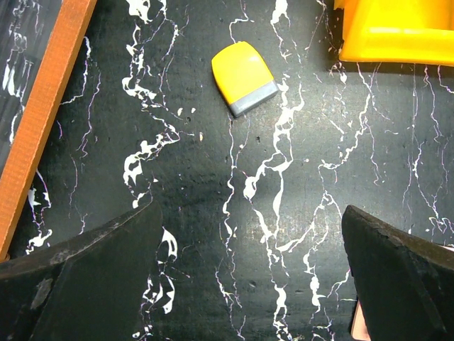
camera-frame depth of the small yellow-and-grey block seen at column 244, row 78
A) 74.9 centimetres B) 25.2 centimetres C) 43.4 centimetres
B
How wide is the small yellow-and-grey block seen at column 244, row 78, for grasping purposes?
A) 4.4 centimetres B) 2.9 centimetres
A
